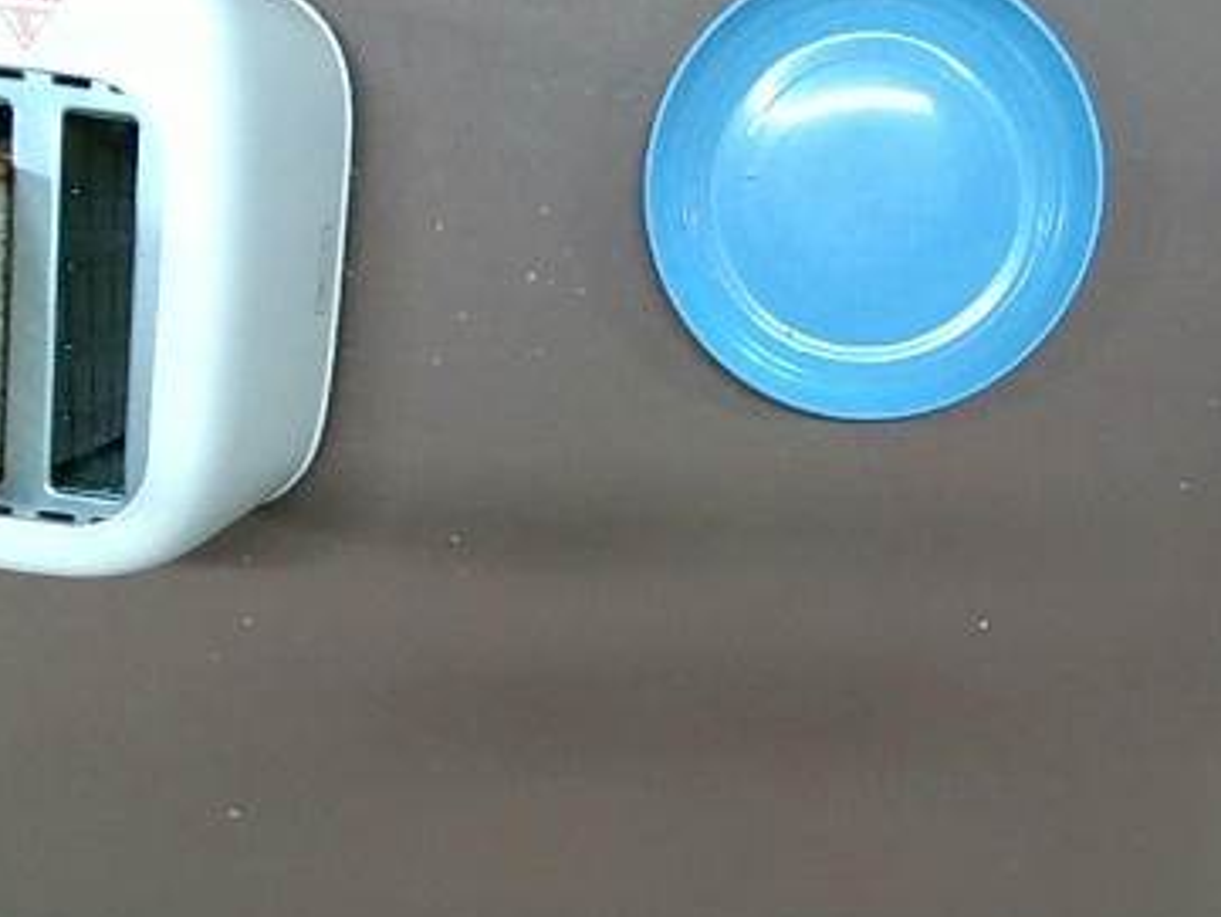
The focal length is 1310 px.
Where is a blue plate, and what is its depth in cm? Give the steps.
Location: (874, 170)
Opposite edges: (647, 184), (1100, 184)
Span in the image = 1100 - 647 = 453 px
Physical span ~ 19.6 cm
Depth = focal length * physical span / span in the image = 1310 * 19.6 / 453 = 56.7 cm
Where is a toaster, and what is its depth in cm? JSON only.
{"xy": [167, 93], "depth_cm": 42.2}
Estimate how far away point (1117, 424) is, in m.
0.613
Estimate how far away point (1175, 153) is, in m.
0.587
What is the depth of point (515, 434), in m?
0.611
